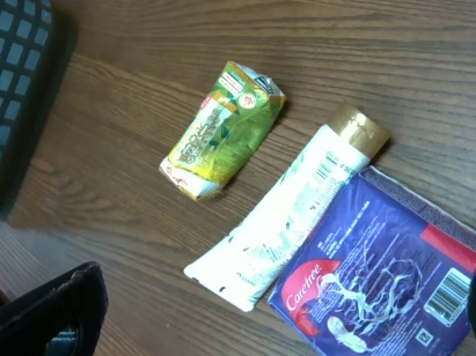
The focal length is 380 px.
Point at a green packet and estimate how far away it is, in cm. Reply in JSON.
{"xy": [225, 134], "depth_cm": 35.7}
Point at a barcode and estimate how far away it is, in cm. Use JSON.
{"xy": [446, 303], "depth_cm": 23.2}
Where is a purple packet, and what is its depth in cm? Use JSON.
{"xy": [370, 294], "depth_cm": 24.9}
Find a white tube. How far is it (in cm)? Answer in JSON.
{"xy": [238, 268], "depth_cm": 31.7}
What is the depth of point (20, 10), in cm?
46.6
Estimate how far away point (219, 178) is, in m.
0.365
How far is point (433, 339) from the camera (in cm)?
23.3
